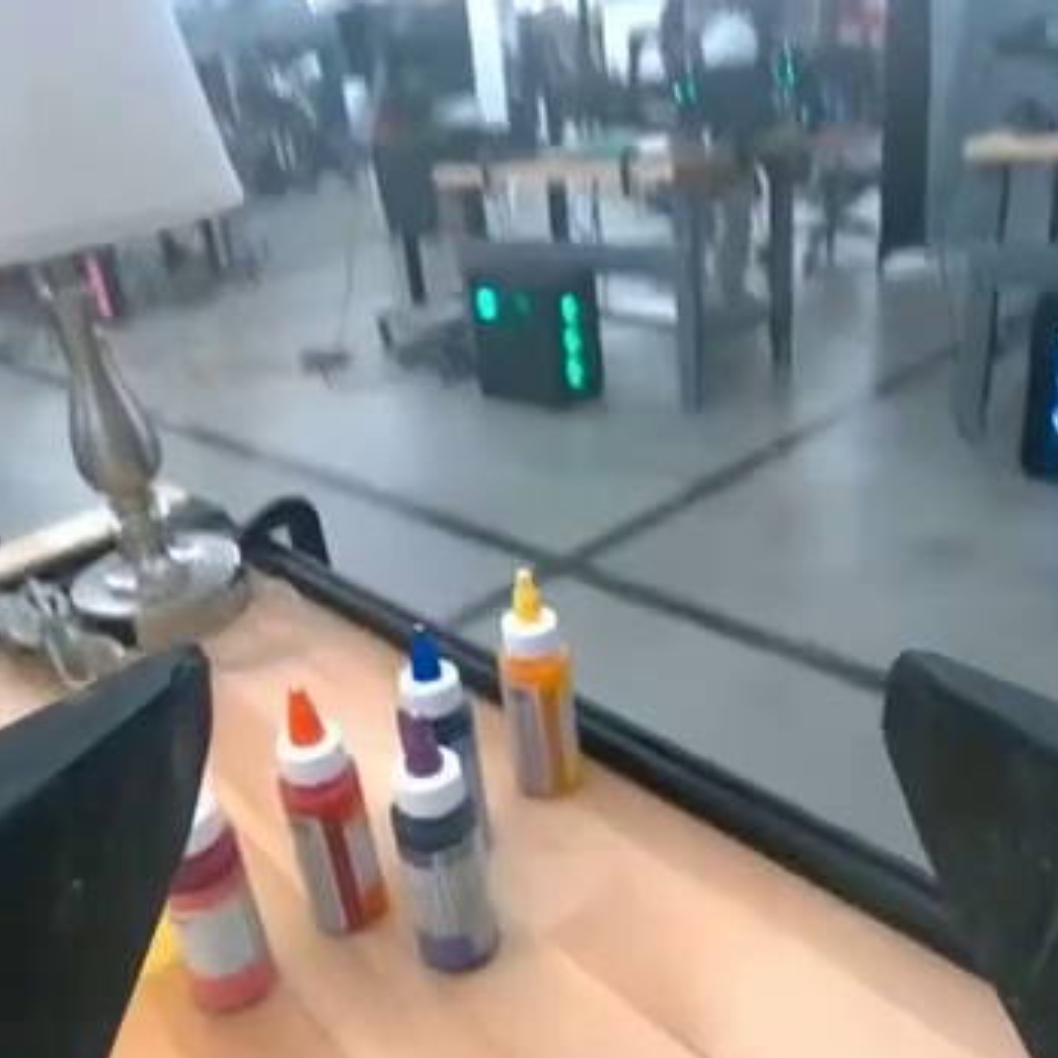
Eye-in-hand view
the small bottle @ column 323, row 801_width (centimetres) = 3.2
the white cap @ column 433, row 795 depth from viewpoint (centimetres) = 37.7
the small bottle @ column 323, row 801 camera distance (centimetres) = 40.9
